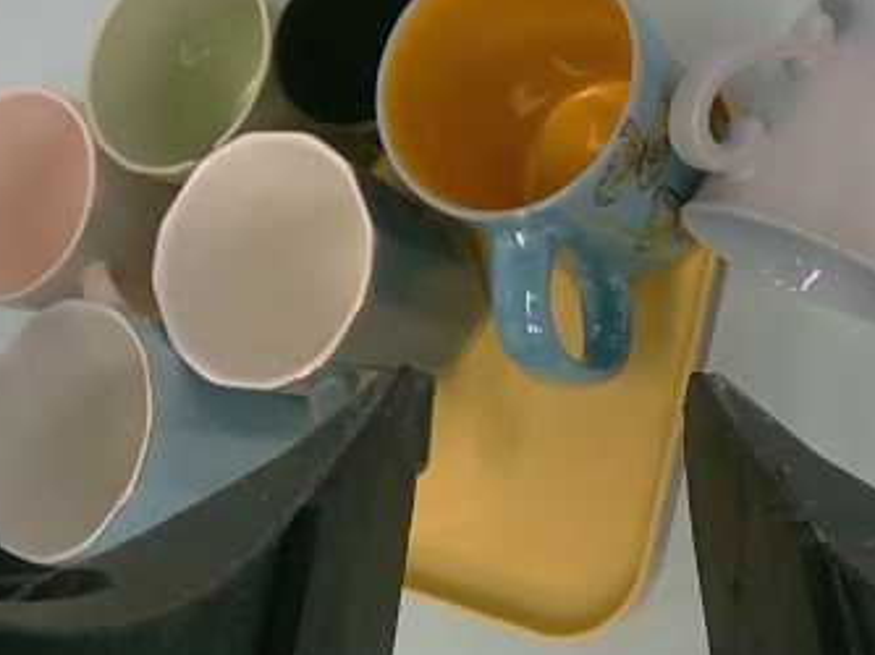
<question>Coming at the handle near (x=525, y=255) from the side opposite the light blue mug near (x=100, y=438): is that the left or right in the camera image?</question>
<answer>right</answer>
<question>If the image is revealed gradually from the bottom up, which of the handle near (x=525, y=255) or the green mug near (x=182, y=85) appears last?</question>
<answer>the green mug</answer>
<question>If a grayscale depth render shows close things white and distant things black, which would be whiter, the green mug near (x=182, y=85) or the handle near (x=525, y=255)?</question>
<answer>the handle</answer>
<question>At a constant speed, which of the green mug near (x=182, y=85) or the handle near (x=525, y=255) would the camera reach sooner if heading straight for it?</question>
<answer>the handle</answer>
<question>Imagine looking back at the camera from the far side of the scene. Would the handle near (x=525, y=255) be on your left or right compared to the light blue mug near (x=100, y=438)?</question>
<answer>left</answer>
